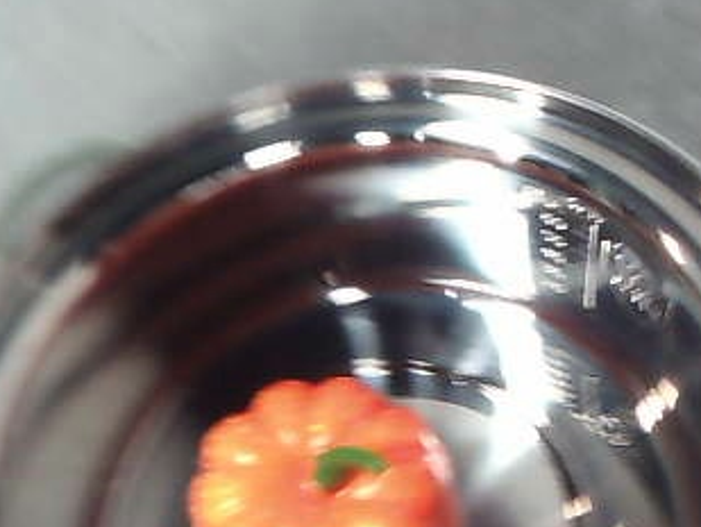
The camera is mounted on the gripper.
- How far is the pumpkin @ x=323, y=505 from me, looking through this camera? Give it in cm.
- ~28.2 cm.
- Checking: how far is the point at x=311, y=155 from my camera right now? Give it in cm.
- ~32.8 cm.
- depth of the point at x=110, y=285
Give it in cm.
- ~32.2 cm.
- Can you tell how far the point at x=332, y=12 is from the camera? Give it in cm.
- ~55.1 cm.
